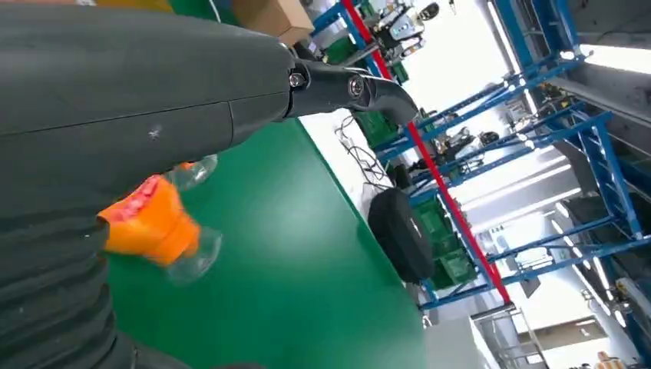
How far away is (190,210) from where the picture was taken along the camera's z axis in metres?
0.44

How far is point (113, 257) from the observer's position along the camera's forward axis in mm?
324
